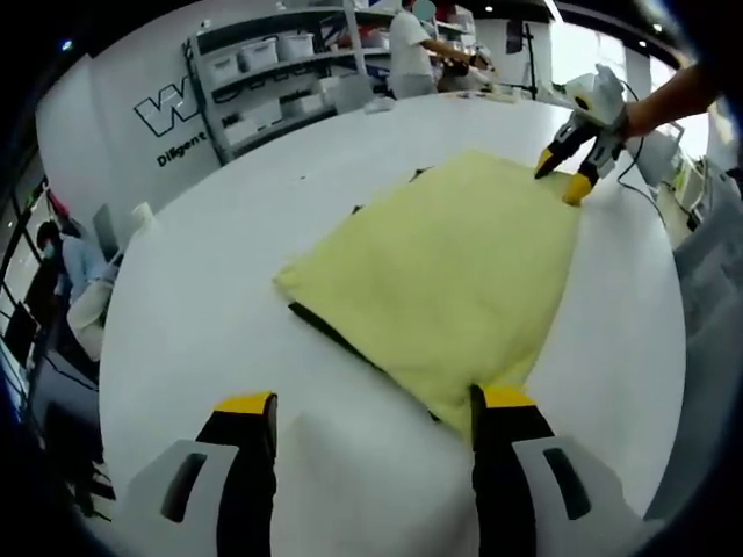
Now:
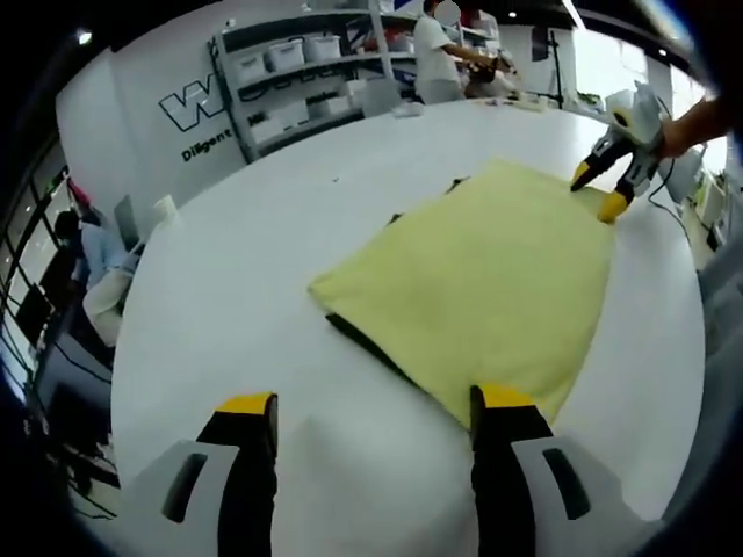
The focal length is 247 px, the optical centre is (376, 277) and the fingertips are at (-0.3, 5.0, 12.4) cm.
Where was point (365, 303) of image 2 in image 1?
[327, 291]
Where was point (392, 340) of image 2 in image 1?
[353, 326]
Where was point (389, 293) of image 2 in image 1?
[348, 280]
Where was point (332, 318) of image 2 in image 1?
[294, 307]
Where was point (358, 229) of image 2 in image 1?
[322, 222]
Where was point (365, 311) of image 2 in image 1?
[327, 299]
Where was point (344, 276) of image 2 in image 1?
[307, 266]
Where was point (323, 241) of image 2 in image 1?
[289, 236]
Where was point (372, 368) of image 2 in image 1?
[335, 355]
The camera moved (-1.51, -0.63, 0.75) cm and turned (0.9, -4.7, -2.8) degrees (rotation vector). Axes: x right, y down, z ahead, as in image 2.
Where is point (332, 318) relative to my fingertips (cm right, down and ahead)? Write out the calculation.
In image 1: (294, 307)
Lens distortion: too large to triangulate
Depth by eye ≈ 18.0 cm
Right of the camera = (x − centre x) × depth / focal length = (332 − 376) × 18.0 / 247 = -3.2 cm
Down from the camera = (y − centre y) × depth / focal length = (318 − 277) × 18.0 / 247 = 3.0 cm
Offset = (right, down, depth) − fingertips = (-3.2, 3.0, 18.0) − (-0.3, 5.0, 12.4) = (-2.9, -2.0, 5.6) cm
If I closed now, would that point be between the fingertips? no
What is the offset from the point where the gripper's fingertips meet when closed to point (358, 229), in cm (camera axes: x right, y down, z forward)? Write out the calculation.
In image 1: (322, 222)
Lens distortion: too large to triangulate
Depth by eye ≈ 27.1 cm
Right of the camera = (x − centre x) × depth / focal length = (358 − 376) × 27.1 / 247 = -2.0 cm
Down from the camera = (y − centre y) × depth / focal length = (229 − 277) × 27.1 / 247 = -5.3 cm
Offset = (right, down, depth) − fingertips = (-2.0, -5.3, 27.1) − (-0.3, 5.0, 12.4) = (-1.7, -10.3, 14.7) cm
If I closed now, would that point be between the fingertips? no
